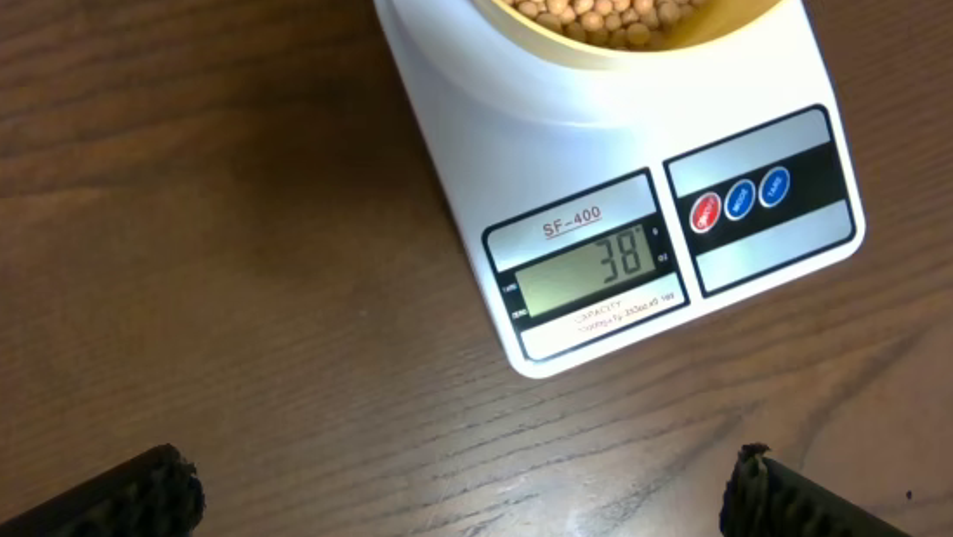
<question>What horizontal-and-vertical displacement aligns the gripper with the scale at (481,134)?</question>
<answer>Right by 5 millimeters, then up by 33 millimeters.</answer>
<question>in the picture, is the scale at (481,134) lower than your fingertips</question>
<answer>No.</answer>
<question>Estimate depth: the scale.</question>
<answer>204 millimeters.</answer>
